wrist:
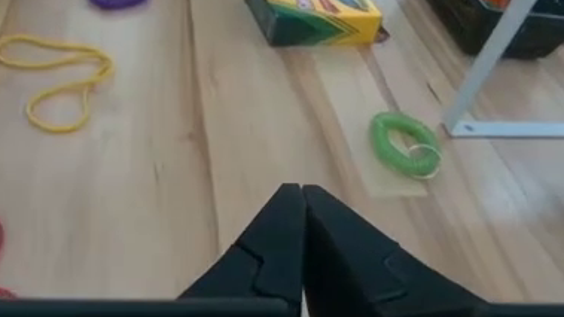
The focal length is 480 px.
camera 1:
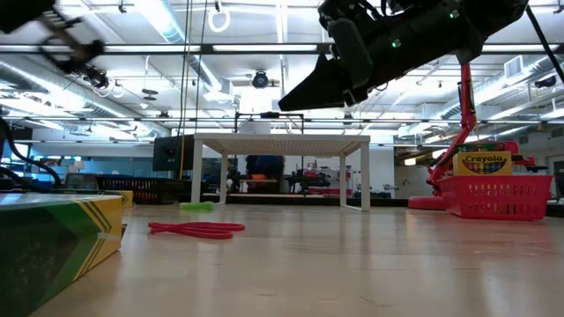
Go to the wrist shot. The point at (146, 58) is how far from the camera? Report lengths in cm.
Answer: 33.8 centimeters
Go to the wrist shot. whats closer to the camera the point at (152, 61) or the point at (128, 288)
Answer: the point at (128, 288)
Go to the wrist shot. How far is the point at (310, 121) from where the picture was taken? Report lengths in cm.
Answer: 33.0 centimeters
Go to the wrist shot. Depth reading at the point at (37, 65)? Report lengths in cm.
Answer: 30.8 centimeters
